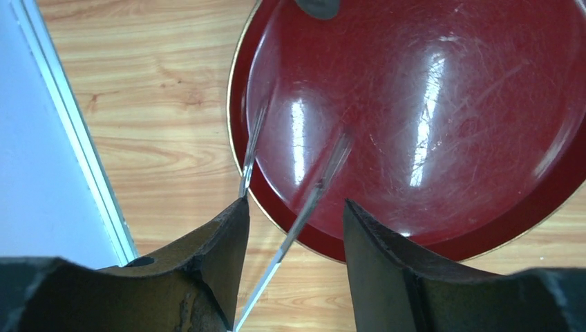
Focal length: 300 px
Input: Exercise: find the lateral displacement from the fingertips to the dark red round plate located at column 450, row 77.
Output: 123 mm to the right.
